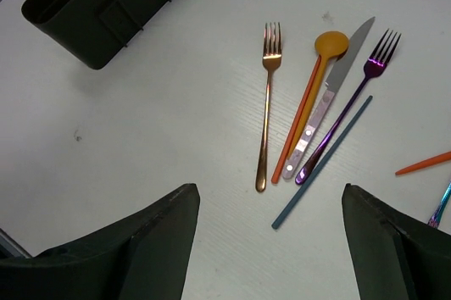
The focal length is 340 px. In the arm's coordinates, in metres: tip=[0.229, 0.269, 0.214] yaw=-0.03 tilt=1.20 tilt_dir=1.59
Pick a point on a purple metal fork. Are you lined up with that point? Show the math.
Purple metal fork: at (377, 62)
Spot straight below the gripper: (298, 233)
Offset right in the image: about 0.100 m
Offset up in the image: about 0.196 m
Image right, in the arm's axes = (cos(yaw), sin(yaw)) = (cos(-0.03), sin(-0.03)) = (1.000, -0.030)
Image up, in the arm's axes = (-sin(yaw), cos(yaw)) = (0.030, 1.000)
Move = offset right * image right + offset up * image up = 0.100 * (1.000, -0.030) + 0.196 * (0.030, 1.000) = (0.106, 0.193) m
New position = tip + move = (0.229, 0.269) + (0.106, 0.193) = (0.335, 0.462) m
Distance to move = sqrt(0.106^2 + 0.193^2) = 0.220 m
Lined up (within 0.02 m)? 0.220 >= 0.02, so no
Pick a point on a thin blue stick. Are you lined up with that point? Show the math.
Thin blue stick: at (280, 220)
Spot straight below the gripper: (298, 233)
Offset right in the image: about -0.018 m
Offset up in the image: about 0.013 m
Image right, in the arm's axes = (cos(yaw), sin(yaw)) = (cos(-0.03), sin(-0.03)) = (1.000, -0.030)
Image up, in the arm's axes = (-sin(yaw), cos(yaw)) = (0.030, 1.000)
Move = offset right * image right + offset up * image up = -0.018 * (1.000, -0.030) + 0.013 * (0.030, 1.000) = (-0.018, 0.014) m
New position = tip + move = (0.229, 0.269) + (-0.018, 0.014) = (0.211, 0.283) m
Distance to move = sqrt((-0.018)^2 + 0.014^2) = 0.023 m
Lined up (within 0.02 m)? 0.023 >= 0.02, so no
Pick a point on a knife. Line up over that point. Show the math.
Knife: at (336, 78)
Spot straight below the gripper: (298, 233)
Offset right in the image: about 0.051 m
Offset up in the image: about 0.180 m
Image right, in the arm's axes = (cos(yaw), sin(yaw)) = (cos(-0.03), sin(-0.03)) = (1.000, -0.030)
Image up, in the arm's axes = (-sin(yaw), cos(yaw)) = (0.030, 1.000)
Move = offset right * image right + offset up * image up = 0.051 * (1.000, -0.030) + 0.180 * (0.030, 1.000) = (0.056, 0.178) m
New position = tip + move = (0.229, 0.269) + (0.056, 0.178) = (0.285, 0.447) m
Distance to move = sqrt(0.056^2 + 0.178^2) = 0.187 m
Already lined up (within 0.02 m)? 0.187 >= 0.02, so no
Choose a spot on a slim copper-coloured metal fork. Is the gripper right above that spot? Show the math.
Slim copper-coloured metal fork: at (272, 57)
Spot straight below the gripper: (298, 233)
Offset right in the image: about -0.025 m
Offset up in the image: about 0.214 m
Image right, in the arm's axes = (cos(yaw), sin(yaw)) = (cos(-0.03), sin(-0.03)) = (1.000, -0.030)
Image up, in the arm's axes = (-sin(yaw), cos(yaw)) = (0.030, 1.000)
Move = offset right * image right + offset up * image up = -0.025 * (1.000, -0.030) + 0.214 * (0.030, 1.000) = (-0.019, 0.215) m
New position = tip + move = (0.229, 0.269) + (-0.019, 0.215) = (0.210, 0.484) m
Distance to move = sqrt((-0.019)^2 + 0.215^2) = 0.216 m
Lined up (within 0.02 m)? 0.216 >= 0.02, so no
